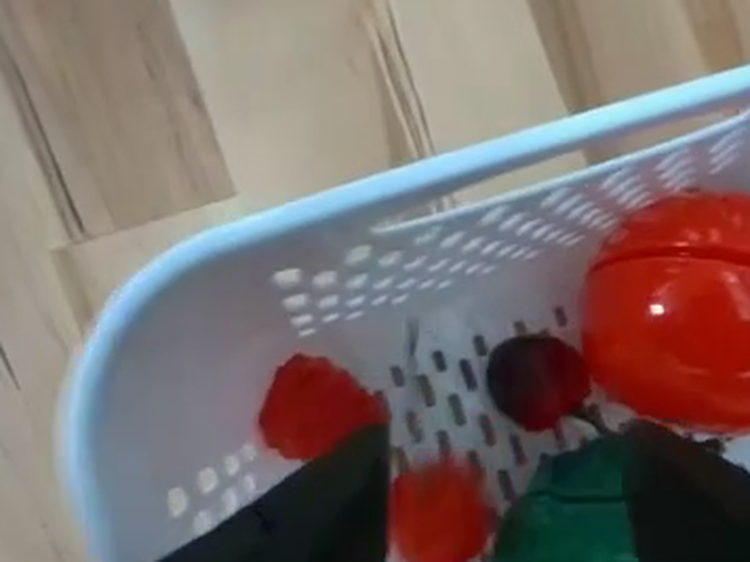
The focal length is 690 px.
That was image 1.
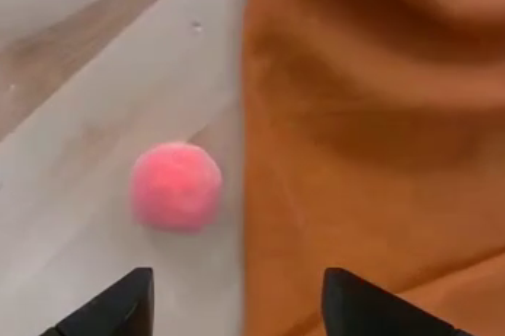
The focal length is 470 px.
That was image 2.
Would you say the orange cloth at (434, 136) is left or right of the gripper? Right
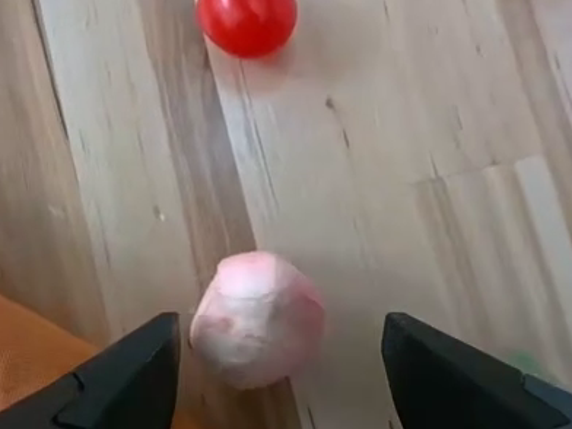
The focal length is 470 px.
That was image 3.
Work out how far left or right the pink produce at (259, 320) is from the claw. Left: 0.3 inches
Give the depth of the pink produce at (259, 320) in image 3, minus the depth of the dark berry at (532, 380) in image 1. -2.0 inches
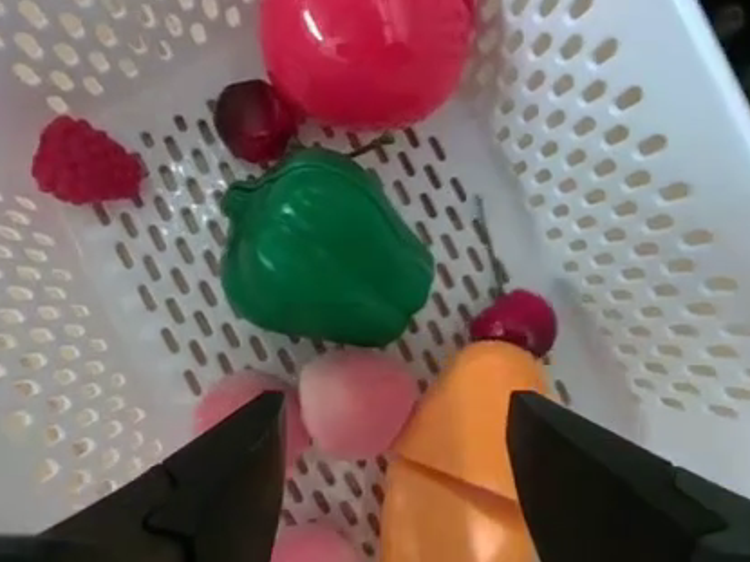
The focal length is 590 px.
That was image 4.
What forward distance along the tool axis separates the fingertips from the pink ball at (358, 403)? 1.5 inches
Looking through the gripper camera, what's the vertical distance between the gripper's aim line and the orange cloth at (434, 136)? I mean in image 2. Up: 1.0 inches
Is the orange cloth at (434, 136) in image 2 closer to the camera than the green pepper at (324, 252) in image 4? No
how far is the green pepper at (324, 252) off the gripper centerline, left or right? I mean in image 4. Left: 0.7 inches
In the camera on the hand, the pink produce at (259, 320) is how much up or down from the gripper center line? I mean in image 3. Up: 0.2 inches
